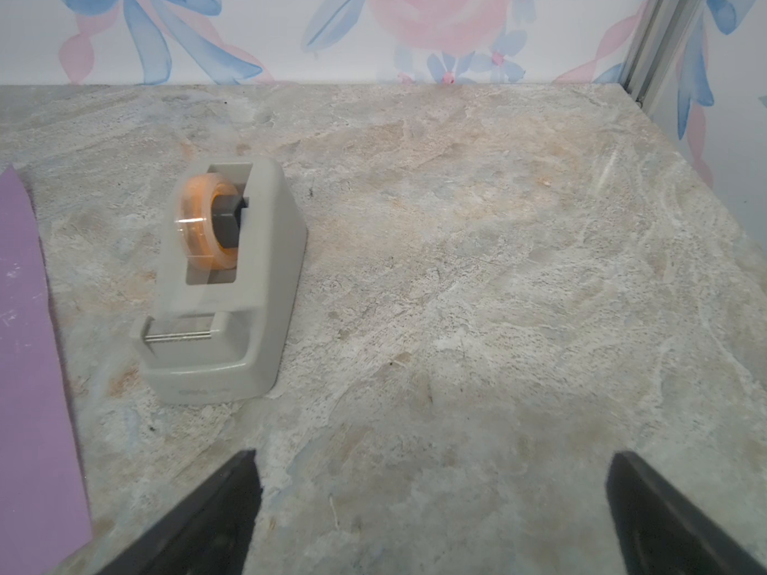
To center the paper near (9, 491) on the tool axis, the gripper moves 17 centimeters left and 6 centimeters down.
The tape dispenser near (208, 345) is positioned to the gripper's left.
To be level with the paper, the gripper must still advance 3 centimeters.
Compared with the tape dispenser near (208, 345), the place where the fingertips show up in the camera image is lower.
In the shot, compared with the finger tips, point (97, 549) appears lower.
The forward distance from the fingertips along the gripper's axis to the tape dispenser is 6 centimeters.
